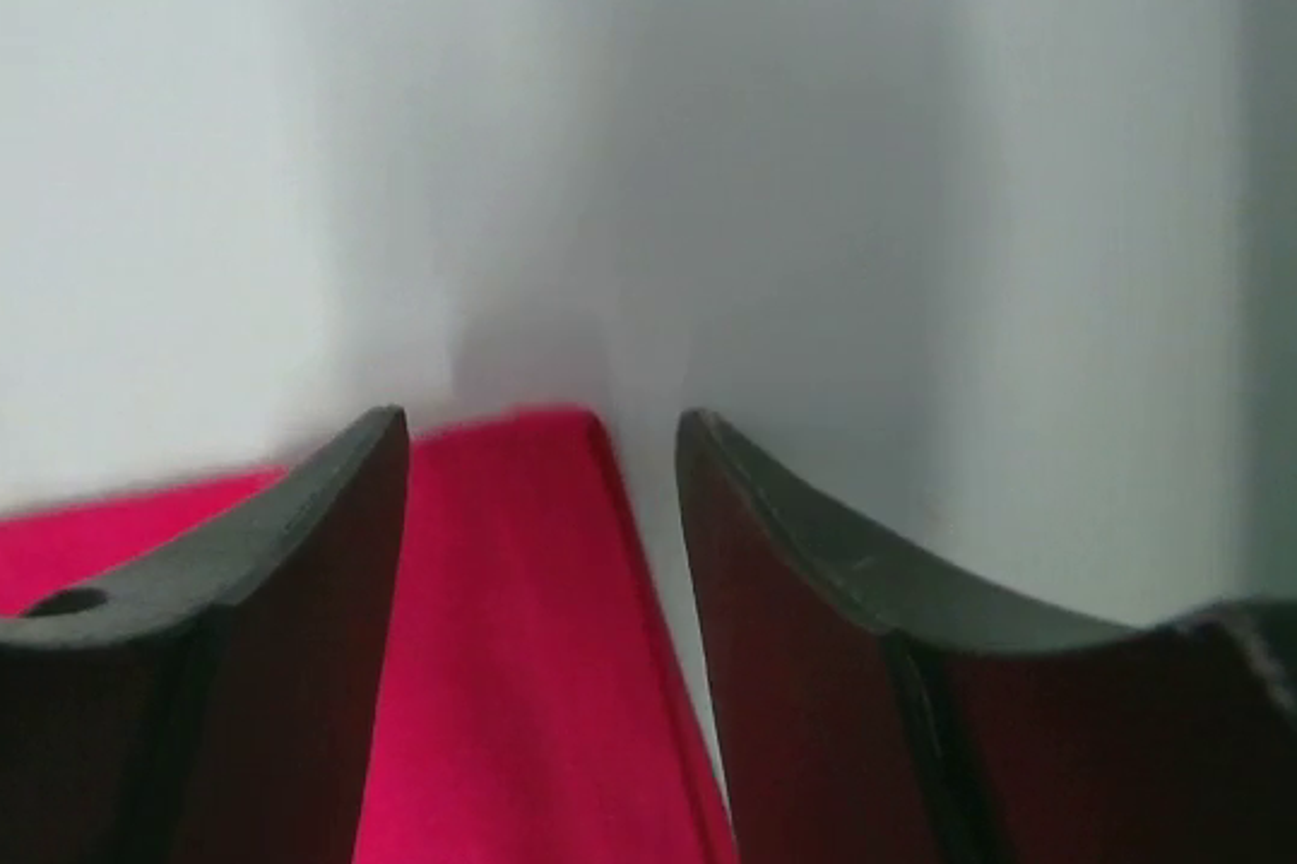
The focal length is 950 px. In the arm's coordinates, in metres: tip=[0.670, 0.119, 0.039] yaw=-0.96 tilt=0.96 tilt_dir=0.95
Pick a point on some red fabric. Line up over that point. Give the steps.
Red fabric: at (542, 761)
Where the gripper would land: (578, 419)
Offset right in the image ~ -0.008 m
Offset up in the image ~ -0.063 m
Image right, in the arm's axes = (cos(yaw), sin(yaw)) = (cos(-0.96), sin(-0.96)) = (0.574, -0.819)
Image up, in the arm's axes = (-sin(yaw), cos(yaw)) = (0.819, 0.574)
Move = offset right * image right + offset up * image up = -0.008 * (0.574, -0.819) + (-0.063) * (0.819, 0.574) = (-0.056, -0.030) m
Target = tip + move = (0.670, 0.119) + (-0.056, -0.030) = (0.614, 0.089) m
Distance to move = sqrt((-0.056)**2 + (-0.030)**2) = 0.064 m
Lined up to begin with (within 0.02 m)? 0.064 >= 0.02, so no
